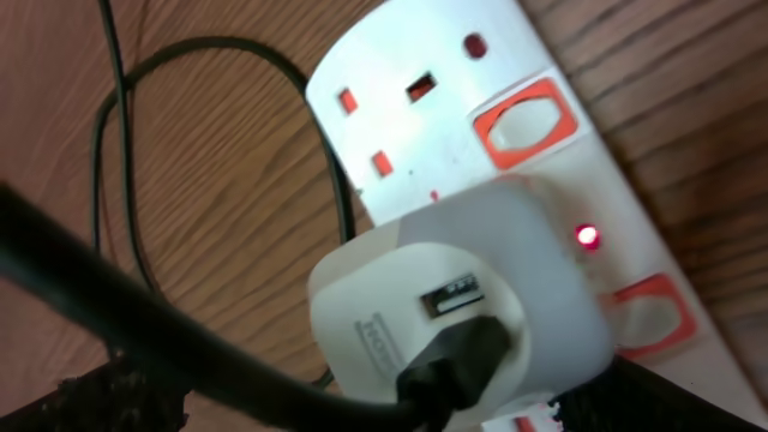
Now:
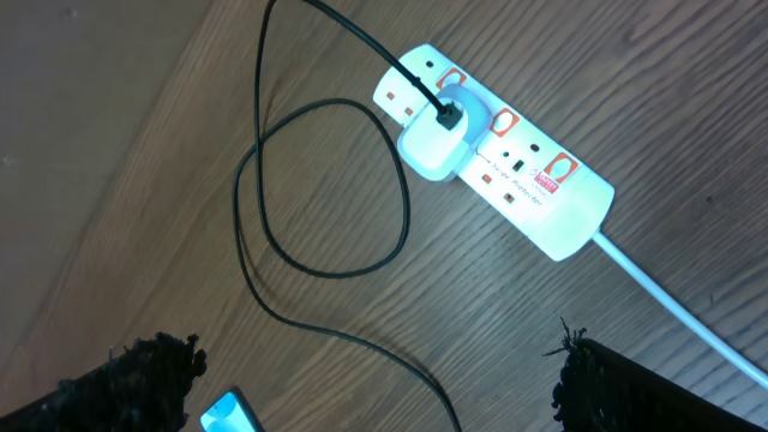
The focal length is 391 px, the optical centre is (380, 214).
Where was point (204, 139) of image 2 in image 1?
[56, 38]
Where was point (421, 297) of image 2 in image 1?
out of view
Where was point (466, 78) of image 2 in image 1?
[573, 131]
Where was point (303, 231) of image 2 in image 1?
[183, 267]
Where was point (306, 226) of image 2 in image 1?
[188, 263]
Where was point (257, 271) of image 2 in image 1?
hidden
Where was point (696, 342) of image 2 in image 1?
out of view
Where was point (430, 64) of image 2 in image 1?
[477, 47]
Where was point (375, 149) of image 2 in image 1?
[312, 187]
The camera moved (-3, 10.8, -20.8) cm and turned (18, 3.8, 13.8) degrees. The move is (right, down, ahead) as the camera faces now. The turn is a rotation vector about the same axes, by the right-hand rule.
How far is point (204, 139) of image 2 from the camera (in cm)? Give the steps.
Match in image 1: (56, 38)
Lens distortion: small
With the camera's turn undone = (56, 38) rotated by (-18, -3.8, -13.8) degrees = (12, 247)
Disparity in x = 12 - 204 = -192 px
Pixels from centre = 12 - 380 = -368 px
Depth = (focal length * move right - pixels from centre * move ahead) / disparity = (391 * (-3) - (-368) * (-20.8)) / (-192) = (-1173 - 7654.4) / (-192) = -8827.4 / (-192) = 46.0 cm
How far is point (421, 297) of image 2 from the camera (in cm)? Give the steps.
Match in image 1: out of view, so can't triangulate
Depth: about 34.9 cm
